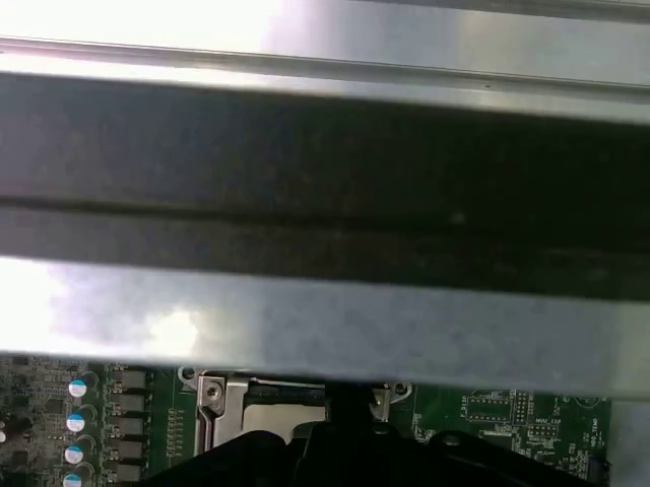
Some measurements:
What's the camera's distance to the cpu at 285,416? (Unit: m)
0.172 m
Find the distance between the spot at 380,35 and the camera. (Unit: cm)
19.4 cm
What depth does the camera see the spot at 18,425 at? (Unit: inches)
6.9 in
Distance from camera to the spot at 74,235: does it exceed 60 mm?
Yes
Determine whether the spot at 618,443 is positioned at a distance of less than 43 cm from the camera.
Yes
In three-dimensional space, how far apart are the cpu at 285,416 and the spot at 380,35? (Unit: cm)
18.3 cm
